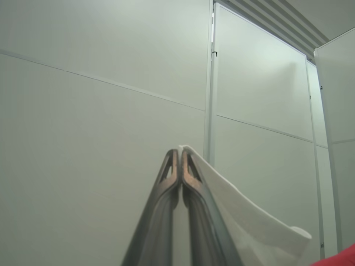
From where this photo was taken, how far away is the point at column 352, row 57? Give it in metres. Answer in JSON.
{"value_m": 1.028}
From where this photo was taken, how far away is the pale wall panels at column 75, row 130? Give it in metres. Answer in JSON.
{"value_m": 0.688}
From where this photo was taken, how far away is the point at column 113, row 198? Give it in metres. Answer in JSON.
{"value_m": 0.700}
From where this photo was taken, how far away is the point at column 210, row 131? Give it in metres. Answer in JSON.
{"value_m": 0.960}
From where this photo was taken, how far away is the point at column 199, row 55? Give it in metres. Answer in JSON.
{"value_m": 1.038}
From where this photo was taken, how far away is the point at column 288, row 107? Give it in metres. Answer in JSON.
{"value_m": 1.303}
